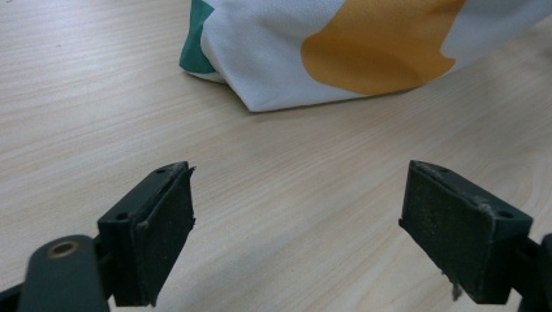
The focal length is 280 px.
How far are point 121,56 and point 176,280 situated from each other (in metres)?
0.17

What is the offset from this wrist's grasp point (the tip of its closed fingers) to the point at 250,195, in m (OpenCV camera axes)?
(-0.024, 0.014, 0.041)

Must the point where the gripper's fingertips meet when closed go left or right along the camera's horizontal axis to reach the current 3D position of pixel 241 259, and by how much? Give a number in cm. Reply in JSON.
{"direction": "left", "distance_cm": 2.6}

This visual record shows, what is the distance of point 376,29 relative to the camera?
0.15 m

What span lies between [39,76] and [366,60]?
0.21m

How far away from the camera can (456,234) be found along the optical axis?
0.07 m

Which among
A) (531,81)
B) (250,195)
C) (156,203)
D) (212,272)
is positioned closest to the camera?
(156,203)

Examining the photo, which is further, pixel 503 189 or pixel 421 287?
pixel 503 189

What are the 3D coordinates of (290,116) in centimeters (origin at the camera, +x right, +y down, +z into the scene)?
(1.0, -2.8, 19.8)

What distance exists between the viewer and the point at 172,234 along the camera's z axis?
0.08 metres

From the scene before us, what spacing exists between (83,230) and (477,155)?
0.25 metres

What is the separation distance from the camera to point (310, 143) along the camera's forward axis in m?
0.18

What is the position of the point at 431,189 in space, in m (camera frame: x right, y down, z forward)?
(0.046, 0.010, 0.083)

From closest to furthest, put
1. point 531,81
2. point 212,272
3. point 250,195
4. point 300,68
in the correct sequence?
point 212,272
point 250,195
point 300,68
point 531,81

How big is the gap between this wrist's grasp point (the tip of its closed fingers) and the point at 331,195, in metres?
0.06

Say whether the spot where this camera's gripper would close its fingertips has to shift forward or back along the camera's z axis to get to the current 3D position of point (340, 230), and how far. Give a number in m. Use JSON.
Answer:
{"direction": "forward", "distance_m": 0.037}

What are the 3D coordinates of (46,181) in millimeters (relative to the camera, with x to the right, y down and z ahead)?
(-115, 13, 140)

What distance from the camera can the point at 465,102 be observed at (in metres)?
0.25

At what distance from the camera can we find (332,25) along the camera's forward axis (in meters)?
0.15

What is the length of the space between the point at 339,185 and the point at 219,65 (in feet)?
0.34

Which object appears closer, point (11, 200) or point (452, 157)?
point (11, 200)

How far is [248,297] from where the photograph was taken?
123 mm

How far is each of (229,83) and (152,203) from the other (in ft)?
0.39

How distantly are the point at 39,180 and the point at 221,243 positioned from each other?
97mm

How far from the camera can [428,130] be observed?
0.21m

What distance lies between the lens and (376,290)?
0.440ft

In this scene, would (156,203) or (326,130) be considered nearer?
(156,203)
